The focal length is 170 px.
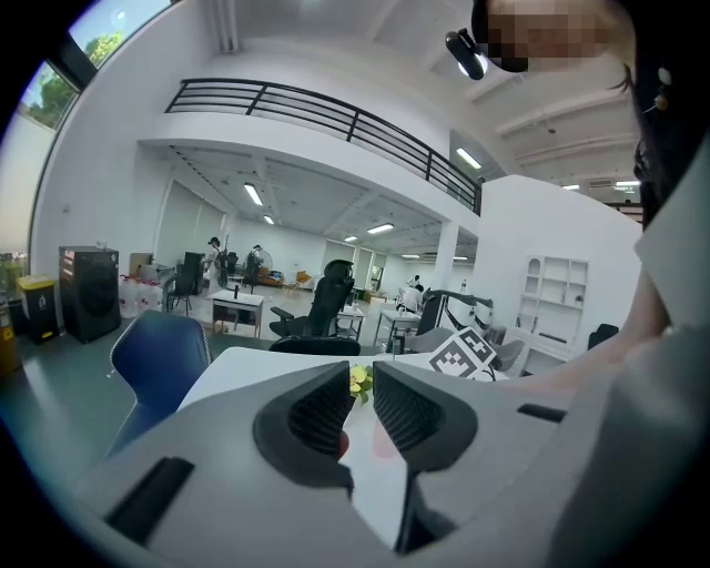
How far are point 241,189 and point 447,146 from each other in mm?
4805

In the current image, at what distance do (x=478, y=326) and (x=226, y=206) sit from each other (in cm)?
666.1

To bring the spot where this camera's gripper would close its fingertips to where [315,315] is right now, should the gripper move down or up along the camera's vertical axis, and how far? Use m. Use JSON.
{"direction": "down", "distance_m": 0.205}

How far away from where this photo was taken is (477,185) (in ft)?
9.772

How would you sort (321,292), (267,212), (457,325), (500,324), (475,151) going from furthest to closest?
(267,212), (475,151), (500,324), (457,325), (321,292)

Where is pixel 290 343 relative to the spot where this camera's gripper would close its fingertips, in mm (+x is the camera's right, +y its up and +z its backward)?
(-277, -194, -514)

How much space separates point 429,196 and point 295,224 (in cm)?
402.5

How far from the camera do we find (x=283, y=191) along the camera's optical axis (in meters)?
3.236

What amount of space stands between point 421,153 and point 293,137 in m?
2.142

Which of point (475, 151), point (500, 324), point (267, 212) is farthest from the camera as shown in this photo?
point (267, 212)

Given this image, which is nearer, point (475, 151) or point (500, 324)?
point (500, 324)

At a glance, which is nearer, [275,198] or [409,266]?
[275,198]

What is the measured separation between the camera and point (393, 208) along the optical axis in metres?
3.293

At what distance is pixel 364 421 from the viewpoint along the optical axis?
345 millimetres

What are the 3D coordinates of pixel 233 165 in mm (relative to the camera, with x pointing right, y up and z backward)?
(-2237, 2109, -2258)

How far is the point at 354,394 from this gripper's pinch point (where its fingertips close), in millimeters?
254

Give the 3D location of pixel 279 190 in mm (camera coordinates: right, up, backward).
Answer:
(-1705, 2009, -3201)

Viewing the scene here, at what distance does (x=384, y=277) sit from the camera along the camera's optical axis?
5.081 m

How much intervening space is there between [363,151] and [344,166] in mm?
375

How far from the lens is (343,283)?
53.33 inches

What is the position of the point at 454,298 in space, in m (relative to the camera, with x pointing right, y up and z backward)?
(1.291, -0.227, -2.037)

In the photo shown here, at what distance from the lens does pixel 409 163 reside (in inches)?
94.69

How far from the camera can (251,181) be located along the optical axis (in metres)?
2.854

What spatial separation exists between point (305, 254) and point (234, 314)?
366.7 cm

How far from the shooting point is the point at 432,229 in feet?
11.980

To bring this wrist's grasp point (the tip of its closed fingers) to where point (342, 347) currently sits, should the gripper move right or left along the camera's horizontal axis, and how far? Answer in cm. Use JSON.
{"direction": "left", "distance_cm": 7.6}

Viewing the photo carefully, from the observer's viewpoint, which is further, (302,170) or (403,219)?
(403,219)
